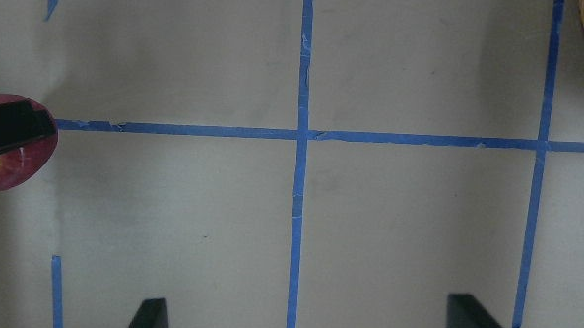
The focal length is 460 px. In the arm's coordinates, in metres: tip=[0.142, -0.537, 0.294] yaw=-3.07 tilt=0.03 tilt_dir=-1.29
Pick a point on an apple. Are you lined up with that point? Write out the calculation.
Apple: at (16, 165)
Going straight down, the gripper lands at: (285, 175)
Offset right in the picture ≈ -0.213 m
Offset up in the picture ≈ 0.028 m
Picture right, in the arm's axes = (cos(yaw), sin(yaw)) = (cos(-3.07), sin(-3.07)) = (-0.997, -0.072)
Picture up, in the arm's axes = (-sin(yaw), cos(yaw)) = (0.072, -0.997)
Move = offset right × picture right + offset up × picture up = -0.213 × (-0.997, -0.072) + 0.028 × (0.072, -0.997) = (0.214, -0.013) m
Goal = tip + move = (0.142, -0.537) + (0.214, -0.013) = (0.356, -0.550) m
Length of the move = √(0.214² + (-0.013)²) = 0.214 m
Lined up (within 0.02 m)? 0.214 ≥ 0.02, so no
